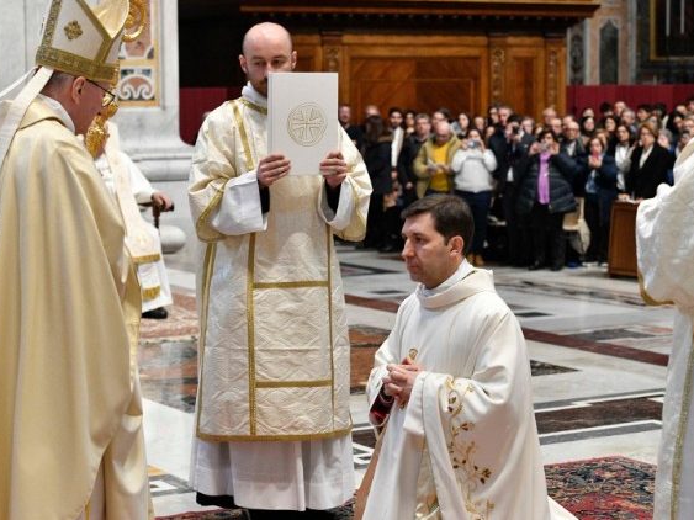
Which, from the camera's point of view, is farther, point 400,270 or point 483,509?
point 400,270

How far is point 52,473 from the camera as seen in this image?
3791 mm

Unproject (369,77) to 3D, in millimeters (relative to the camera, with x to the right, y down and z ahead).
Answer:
(318, -2624, 21906)

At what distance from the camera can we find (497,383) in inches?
163

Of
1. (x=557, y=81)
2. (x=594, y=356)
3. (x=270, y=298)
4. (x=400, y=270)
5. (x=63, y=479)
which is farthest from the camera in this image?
(x=557, y=81)

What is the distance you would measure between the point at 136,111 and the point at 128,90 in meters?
0.21

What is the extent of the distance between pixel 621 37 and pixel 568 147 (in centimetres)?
1306

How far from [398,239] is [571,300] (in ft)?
17.0

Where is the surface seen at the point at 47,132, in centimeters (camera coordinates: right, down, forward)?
(-75, -32, 384)

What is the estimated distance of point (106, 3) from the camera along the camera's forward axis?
3996 mm

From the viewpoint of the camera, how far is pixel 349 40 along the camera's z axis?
21484 mm

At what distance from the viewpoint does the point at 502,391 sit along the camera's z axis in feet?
13.5

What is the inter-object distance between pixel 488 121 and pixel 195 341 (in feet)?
30.2

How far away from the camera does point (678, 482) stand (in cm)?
386

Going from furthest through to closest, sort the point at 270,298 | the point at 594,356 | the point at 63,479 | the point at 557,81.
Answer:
the point at 557,81
the point at 594,356
the point at 270,298
the point at 63,479

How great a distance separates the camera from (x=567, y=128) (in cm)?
1518

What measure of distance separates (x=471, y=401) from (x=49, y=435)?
1.12 metres

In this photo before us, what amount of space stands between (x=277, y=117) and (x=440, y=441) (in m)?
1.50

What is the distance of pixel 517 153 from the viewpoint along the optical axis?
607 inches

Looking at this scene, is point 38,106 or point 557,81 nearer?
point 38,106

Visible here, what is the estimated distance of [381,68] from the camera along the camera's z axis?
22.0 meters

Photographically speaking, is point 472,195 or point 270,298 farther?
point 472,195

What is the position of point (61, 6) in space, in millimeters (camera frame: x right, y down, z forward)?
(-745, -660, 3980)
